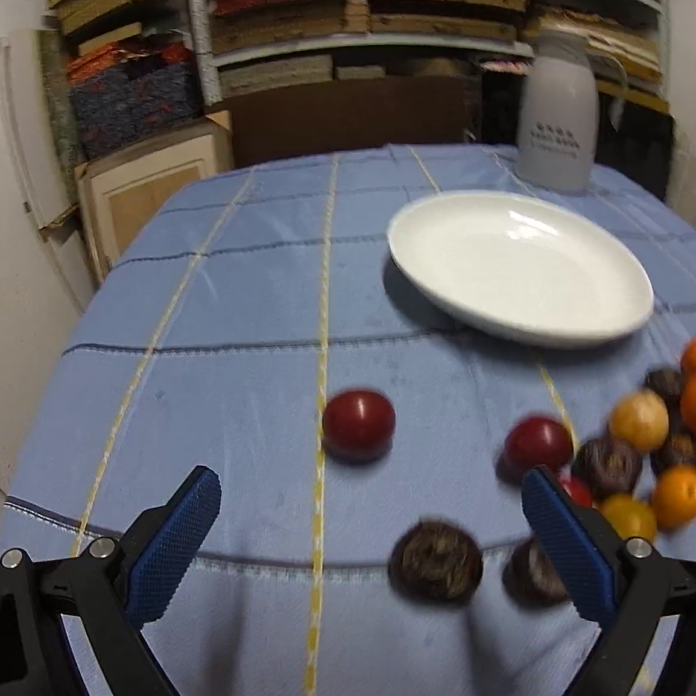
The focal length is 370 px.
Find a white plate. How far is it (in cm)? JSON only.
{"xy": [520, 268], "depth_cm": 32.8}
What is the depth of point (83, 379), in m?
0.257
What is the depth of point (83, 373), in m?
0.263
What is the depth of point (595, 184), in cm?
54.9
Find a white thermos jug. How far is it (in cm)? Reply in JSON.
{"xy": [561, 105], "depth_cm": 41.3}
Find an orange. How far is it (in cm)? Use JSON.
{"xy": [671, 491], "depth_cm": 14.2}
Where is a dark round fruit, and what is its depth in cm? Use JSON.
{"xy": [360, 418], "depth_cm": 18.9}
